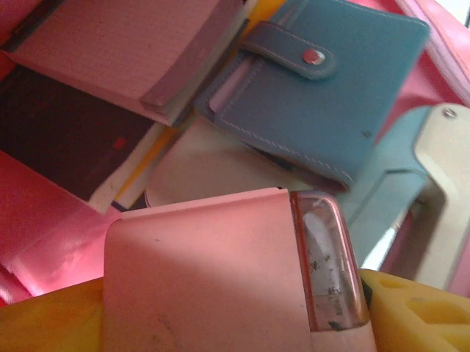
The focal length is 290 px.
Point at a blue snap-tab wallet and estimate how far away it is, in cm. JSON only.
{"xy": [323, 95], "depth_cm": 13.5}
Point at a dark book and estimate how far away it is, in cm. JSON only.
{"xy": [59, 132], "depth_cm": 17.2}
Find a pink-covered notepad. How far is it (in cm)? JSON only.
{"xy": [125, 51], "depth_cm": 17.5}
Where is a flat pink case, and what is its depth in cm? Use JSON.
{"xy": [205, 257], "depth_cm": 6.6}
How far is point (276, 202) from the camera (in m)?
0.069
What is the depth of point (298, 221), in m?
0.068
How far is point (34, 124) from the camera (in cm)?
17.7
